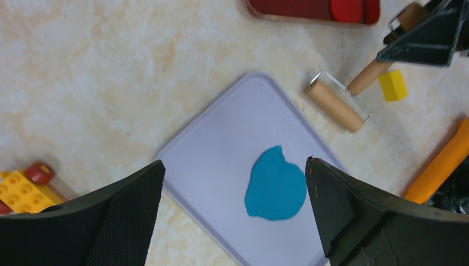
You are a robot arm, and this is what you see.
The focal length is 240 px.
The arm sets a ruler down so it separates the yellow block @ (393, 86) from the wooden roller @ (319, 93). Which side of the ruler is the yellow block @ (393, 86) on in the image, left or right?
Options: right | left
right

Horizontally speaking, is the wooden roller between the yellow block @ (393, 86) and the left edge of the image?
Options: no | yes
yes

